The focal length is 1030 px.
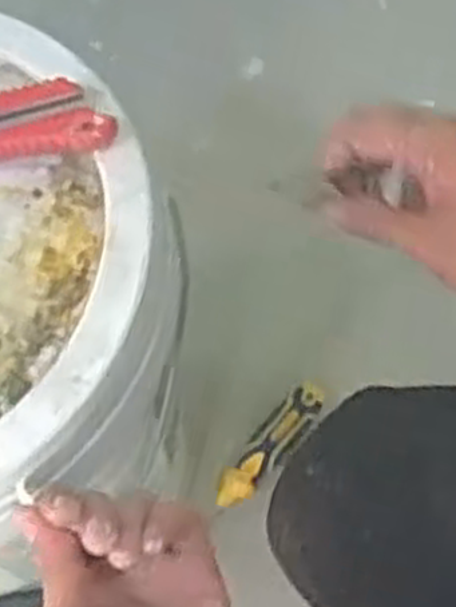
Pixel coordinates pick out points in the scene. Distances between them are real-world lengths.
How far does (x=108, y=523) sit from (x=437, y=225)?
0.208 meters

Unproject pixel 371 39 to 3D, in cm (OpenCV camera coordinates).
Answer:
(17.7, -32.4, 129.5)

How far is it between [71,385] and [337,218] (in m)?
0.164

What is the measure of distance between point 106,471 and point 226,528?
234mm

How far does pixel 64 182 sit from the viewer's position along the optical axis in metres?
0.502

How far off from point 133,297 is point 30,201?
0.260 ft

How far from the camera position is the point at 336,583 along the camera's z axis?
0.484 meters

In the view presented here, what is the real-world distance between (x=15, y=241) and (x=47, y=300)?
3.4 centimetres

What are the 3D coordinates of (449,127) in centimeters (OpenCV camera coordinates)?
(10.6, -8.4, 49.8)

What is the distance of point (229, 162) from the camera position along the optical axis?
0.957m

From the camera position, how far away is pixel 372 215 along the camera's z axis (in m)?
0.514

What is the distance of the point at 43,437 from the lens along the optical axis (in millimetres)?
441

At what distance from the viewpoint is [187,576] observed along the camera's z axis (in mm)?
442

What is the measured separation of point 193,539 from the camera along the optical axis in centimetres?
45.2

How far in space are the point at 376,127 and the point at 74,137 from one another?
0.471 ft

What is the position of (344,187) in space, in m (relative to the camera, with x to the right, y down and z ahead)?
(0.059, -0.058, 0.523)

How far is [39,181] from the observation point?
50.2cm

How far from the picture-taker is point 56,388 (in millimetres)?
444
